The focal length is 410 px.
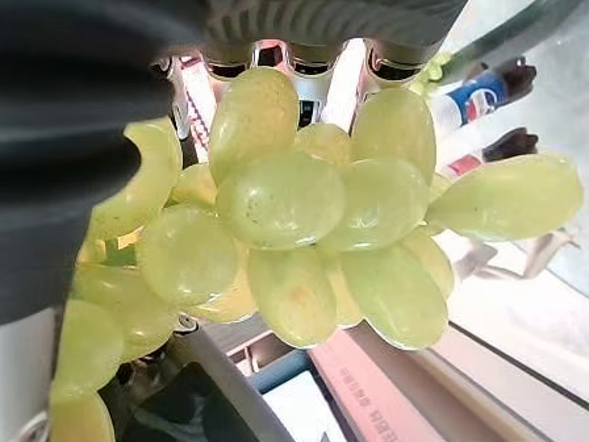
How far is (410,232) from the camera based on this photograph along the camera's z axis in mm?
105

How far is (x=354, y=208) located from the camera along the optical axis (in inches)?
3.77

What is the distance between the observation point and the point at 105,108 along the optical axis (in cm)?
5.4

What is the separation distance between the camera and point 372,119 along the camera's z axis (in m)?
0.116

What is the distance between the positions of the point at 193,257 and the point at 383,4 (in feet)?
0.202

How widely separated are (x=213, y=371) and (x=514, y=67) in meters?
0.756

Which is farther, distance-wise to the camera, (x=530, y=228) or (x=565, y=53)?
(x=565, y=53)

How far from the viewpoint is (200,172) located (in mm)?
118

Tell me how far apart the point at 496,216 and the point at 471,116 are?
2.130ft

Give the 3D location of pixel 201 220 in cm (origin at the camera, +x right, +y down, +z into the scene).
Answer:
(-2.1, 0.0, 9.6)

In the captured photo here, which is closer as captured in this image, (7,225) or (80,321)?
(7,225)

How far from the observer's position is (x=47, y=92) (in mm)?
47

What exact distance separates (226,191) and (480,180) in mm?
74

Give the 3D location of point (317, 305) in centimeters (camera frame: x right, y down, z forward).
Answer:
(0.6, 2.2, 10.4)

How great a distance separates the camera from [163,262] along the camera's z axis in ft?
0.300

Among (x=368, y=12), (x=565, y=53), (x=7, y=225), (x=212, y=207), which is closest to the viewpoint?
(x=7, y=225)

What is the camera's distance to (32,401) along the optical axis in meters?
0.061

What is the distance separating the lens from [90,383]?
0.280ft

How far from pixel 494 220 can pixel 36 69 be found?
10.8cm

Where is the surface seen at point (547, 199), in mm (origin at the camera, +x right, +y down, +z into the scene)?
(66, -5, 113)

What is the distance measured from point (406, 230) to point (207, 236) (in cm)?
4.8

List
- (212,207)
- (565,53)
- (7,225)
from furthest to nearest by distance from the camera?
(565,53), (212,207), (7,225)

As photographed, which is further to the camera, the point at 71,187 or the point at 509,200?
the point at 509,200
